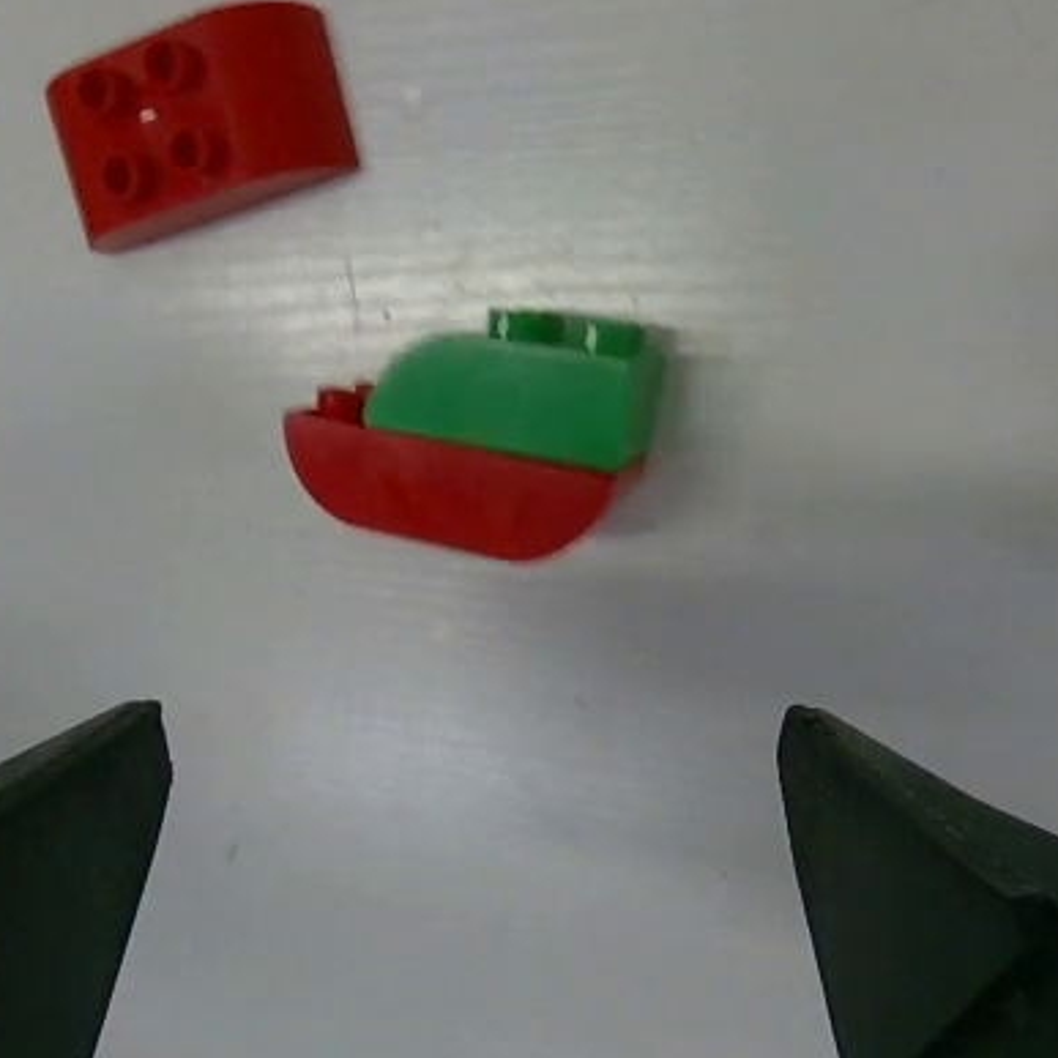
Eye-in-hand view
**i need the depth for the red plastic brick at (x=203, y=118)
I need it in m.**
0.202 meters

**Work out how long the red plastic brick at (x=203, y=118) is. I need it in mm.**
57 millimeters

